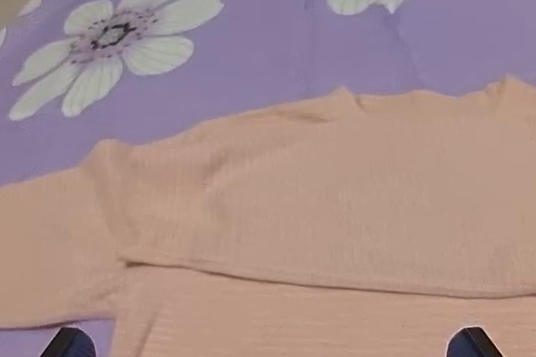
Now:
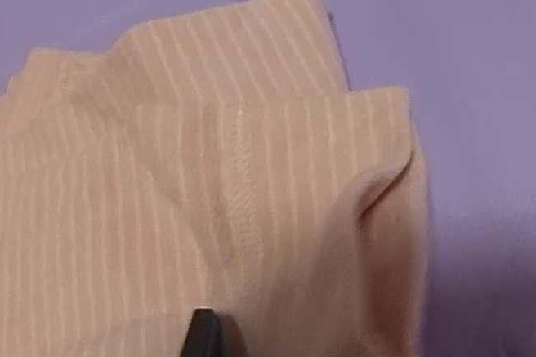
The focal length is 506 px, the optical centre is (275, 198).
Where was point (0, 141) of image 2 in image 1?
[499, 116]
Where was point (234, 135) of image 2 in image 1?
out of view
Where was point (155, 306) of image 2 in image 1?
out of view
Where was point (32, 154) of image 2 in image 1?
[530, 131]
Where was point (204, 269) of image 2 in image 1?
out of view
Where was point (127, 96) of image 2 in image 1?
out of view
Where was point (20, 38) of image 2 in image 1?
[475, 61]
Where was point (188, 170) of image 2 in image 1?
out of view
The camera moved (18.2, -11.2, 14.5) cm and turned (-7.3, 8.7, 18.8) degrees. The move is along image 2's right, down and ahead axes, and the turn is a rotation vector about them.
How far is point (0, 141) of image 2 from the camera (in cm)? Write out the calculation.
In image 1: (499, 116)
Lens distortion: too large to triangulate
Depth: about 18.0 cm
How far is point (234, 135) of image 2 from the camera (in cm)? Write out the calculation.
In image 1: out of view, so can't triangulate
Depth: about 12.9 cm
